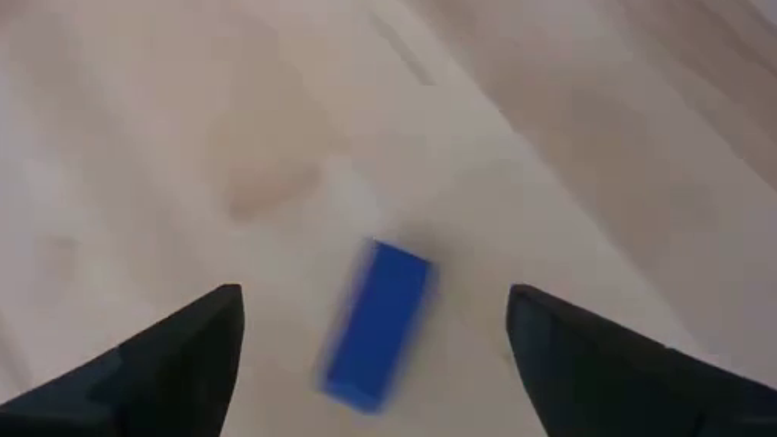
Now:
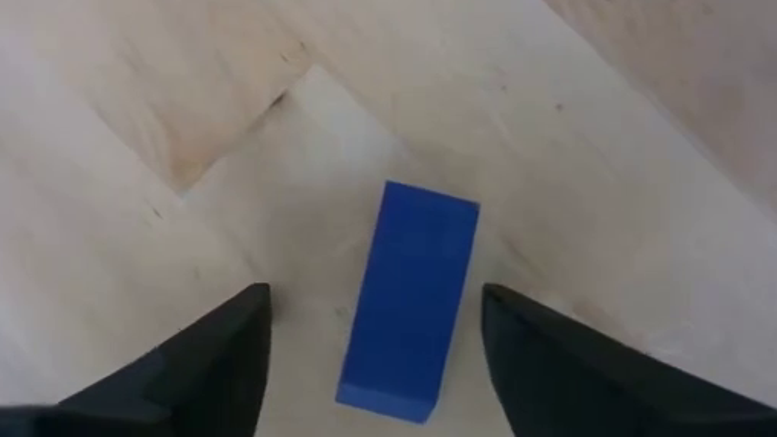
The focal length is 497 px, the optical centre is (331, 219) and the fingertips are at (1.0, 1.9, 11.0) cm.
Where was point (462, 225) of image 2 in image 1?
[418, 274]
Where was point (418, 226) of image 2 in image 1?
[390, 272]
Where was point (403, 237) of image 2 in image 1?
[375, 278]
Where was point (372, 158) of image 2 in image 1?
[367, 220]
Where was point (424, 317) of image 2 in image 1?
[382, 333]
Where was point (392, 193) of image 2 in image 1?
[372, 247]
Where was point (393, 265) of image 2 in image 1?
[367, 296]
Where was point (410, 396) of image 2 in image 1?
[366, 392]
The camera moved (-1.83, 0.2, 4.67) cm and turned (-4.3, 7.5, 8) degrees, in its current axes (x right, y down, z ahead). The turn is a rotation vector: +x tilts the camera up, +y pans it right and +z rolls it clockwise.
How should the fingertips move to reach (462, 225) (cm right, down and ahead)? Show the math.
Match in image 1: (418, 274)
Lens distortion: small
With the camera's turn undone = (418, 274) rotated by (4.3, -7.5, -8) degrees = (356, 228)
Shift in x = 356 − 462 = -106 px
Pixels from centre = 356 − 331 = 25 px
Depth = (focal length × move right − pixels from centre × move ahead) / shift = (497 × (-1.83) − 25 × 4.67) / (-106) = (-909.51 − 116.75) / (-106) = -1026.26 / (-106) = 9.7 cm
Right of the camera = (x − centre x) × depth / focal length = (462 − 331) × 9.7 / 497 = 2.6 cm
Down from the camera = (y − centre y) × depth / focal length = (225 − 219) × 9.7 / 497 = 0.1 cm
From the fingertips = (right, down, depth) − fingertips = (2.6, 0.1, 9.7) − (1.0, 1.9, 11.0) = (1.6, -1.8, -1.3) cm
Between the fingers? no
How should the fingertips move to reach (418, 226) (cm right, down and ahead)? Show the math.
Match in image 1: (390, 272)
Lens distortion: small
With the camera's turn undone = (390, 272) rotated by (4.3, -7.5, -8) degrees = (329, 230)
Shift in x = 329 − 418 = -89 px
Pixels from centre = 329 − 331 = -2 px
Depth = (focal length × move right − pixels from centre × move ahead) / shift = (497 × (-1.83) − (-2) × 4.67) / (-89) = (-909.51 − (-9.34)) / (-89) = -900.17 / (-89) = 10.1 cm
Right of the camera = (x − centre x) × depth / focal length = (418 − 331) × 10.1 / 497 = 1.8 cm
Down from the camera = (y − centre y) × depth / focal length = (226 − 219) × 10.1 / 497 = 0.1 cm
From the fingertips = (right, down, depth) − fingertips = (1.8, 0.1, 10.1) − (1.0, 1.9, 11.0) = (0.8, -1.8, -0.9) cm
Between the fingers? no
